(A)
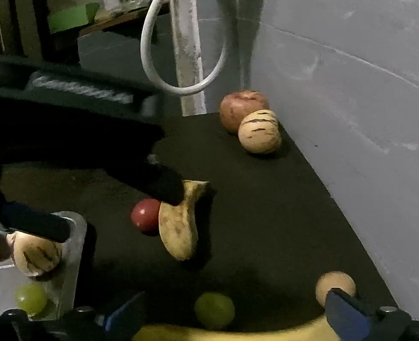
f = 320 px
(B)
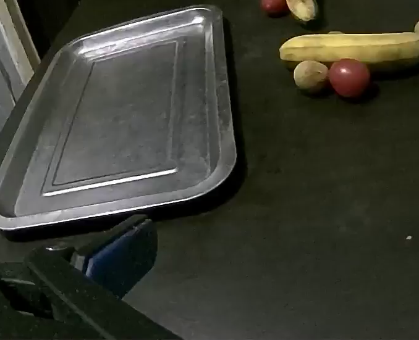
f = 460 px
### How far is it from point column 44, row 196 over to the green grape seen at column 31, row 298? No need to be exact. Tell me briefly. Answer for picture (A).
Around 7 in.

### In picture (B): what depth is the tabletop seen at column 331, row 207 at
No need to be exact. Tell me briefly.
Its depth is about 11 in.

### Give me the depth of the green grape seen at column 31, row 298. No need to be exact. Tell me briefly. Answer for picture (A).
Approximately 8 in.

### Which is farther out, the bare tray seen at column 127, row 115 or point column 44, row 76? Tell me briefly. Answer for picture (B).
I'd go with point column 44, row 76.

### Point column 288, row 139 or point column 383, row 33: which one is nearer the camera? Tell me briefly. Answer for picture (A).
Point column 383, row 33 is closer to the camera.

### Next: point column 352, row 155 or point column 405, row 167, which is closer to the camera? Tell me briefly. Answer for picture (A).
Point column 405, row 167, it seems.

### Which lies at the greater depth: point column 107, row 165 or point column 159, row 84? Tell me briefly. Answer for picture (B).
Point column 159, row 84 is further away.

